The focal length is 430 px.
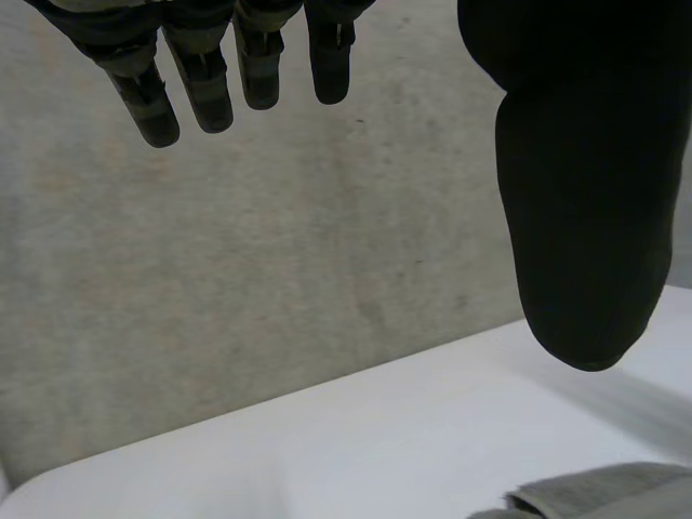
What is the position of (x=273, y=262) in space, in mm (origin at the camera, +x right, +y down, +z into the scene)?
(-121, -2, 695)

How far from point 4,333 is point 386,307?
1.914 ft

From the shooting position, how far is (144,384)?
66.4 cm

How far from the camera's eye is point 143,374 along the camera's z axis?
662mm

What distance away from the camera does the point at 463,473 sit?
0.512 meters

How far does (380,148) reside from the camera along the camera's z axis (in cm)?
72.1

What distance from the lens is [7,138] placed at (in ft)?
1.867

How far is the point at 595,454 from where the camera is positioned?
50.2cm

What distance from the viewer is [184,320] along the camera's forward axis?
2.194 ft

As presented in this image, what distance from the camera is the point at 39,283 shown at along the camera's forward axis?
605 millimetres

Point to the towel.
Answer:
(616, 490)

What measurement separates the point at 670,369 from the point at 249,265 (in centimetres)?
65.0

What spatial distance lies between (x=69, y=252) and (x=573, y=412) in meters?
0.744

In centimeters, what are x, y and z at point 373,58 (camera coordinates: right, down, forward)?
(4.4, -33.7, 69.7)

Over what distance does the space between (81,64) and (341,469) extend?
2.141 feet
